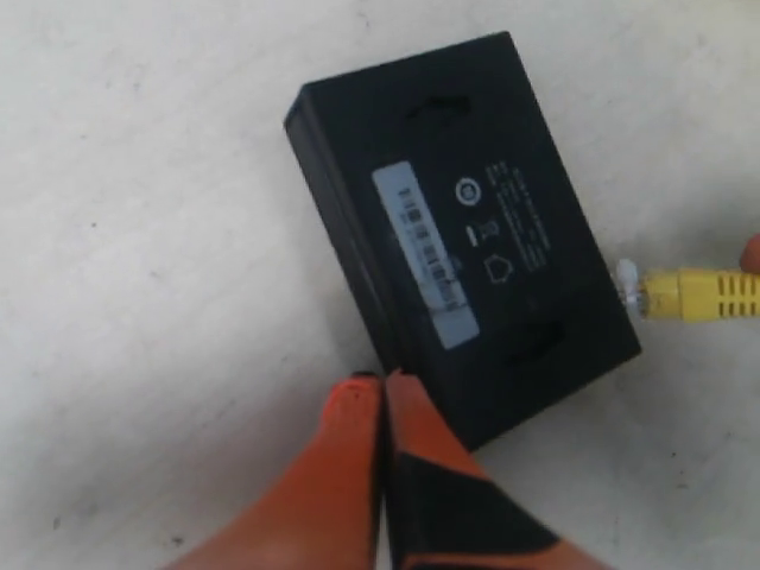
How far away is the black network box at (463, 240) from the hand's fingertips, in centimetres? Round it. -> 4 centimetres
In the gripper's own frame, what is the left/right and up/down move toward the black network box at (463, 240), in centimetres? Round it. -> right: 2 centimetres, then up: 3 centimetres
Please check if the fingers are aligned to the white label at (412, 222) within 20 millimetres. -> no
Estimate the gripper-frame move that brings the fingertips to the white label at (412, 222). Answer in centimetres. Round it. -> right: 1 centimetre, then up: 4 centimetres, then forward: 1 centimetre
